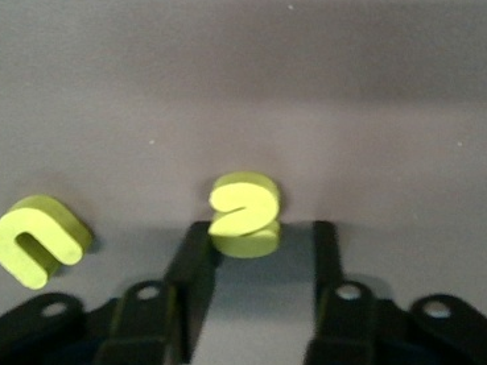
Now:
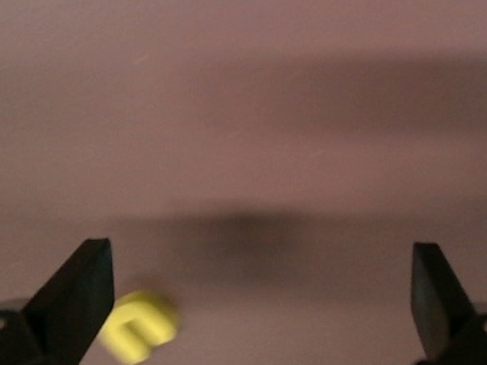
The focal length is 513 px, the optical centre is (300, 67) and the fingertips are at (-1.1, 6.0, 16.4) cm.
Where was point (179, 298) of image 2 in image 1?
[88, 209]
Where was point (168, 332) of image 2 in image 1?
[70, 251]
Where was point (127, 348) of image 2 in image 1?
[16, 270]
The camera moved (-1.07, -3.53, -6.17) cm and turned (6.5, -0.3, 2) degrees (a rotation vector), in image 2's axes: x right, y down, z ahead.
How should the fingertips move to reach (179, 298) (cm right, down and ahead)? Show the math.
Match in image 1: (88, 209)
Lens distortion: small
With the camera's turn undone = (88, 209) rotated by (-6.5, 0.3, -2) degrees = (89, 281)
Disparity in x = 89 - 179 = -90 px
Pixels from centre = 89 - 300 = -211 px
Depth = (focal length * move right - pixels from centre * move ahead) / disparity = (513 * (-1.07) - (-211) * (-6.17)) / (-90) = (-548.91 - 1301.87) / (-90) = -1850.78 / (-90) = 20.6 cm
Right of the camera = (x - centre x) * depth / focal length = (179 - 300) * 20.6 / 513 = -4.9 cm
Down from the camera = (y - centre y) * depth / focal length = (298 - 67) * 20.6 / 513 = 9.3 cm
Offset = (right, down, depth) - fingertips = (-4.9, 9.3, 20.6) - (-1.1, 6.0, 16.4) = (-3.8, 3.3, 4.2) cm
Would closing now pinch that exact spot? no
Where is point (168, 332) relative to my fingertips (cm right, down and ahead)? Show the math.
Match in image 1: (70, 251)
Lens distortion: small
With the camera's turn undone = (70, 251) rotated by (-6.5, 0.3, -2) degrees = (70, 328)
Disparity in x = 70 - 168 = -98 px
Pixels from centre = 70 - 300 = -230 px
Depth = (focal length * move right - pixels from centre * move ahead) / disparity = (513 * (-1.07) - (-230) * (-6.17)) / (-98) = (-548.91 - 1419.1) / (-98) = -1968.01 / (-98) = 20.1 cm
Right of the camera = (x - centre x) * depth / focal length = (168 - 300) * 20.1 / 513 = -5.2 cm
Down from the camera = (y - centre y) * depth / focal length = (332 - 67) * 20.1 / 513 = 10.4 cm
Offset = (right, down, depth) - fingertips = (-5.2, 10.4, 20.1) - (-1.1, 6.0, 16.4) = (-4.1, 4.4, 3.7) cm
Would closing now pinch that exact spot? no
